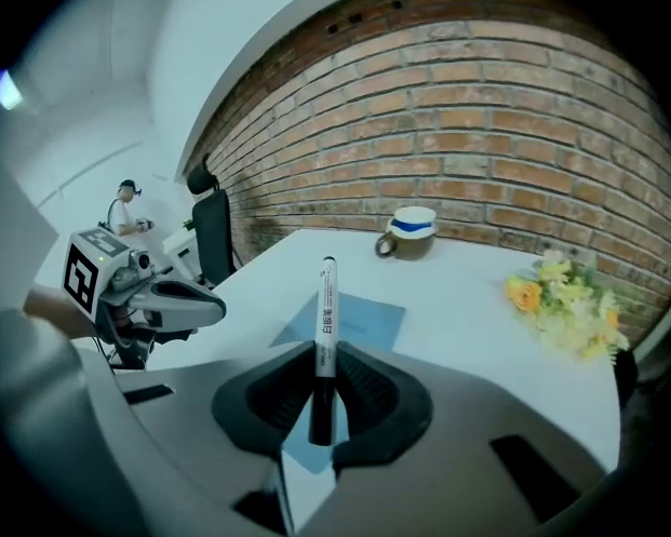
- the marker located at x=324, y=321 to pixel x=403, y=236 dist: 227 millimeters
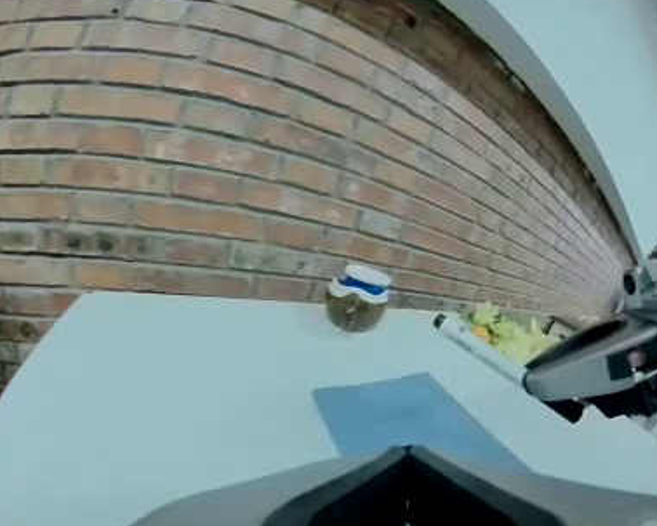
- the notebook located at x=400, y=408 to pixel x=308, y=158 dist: 470 millimeters
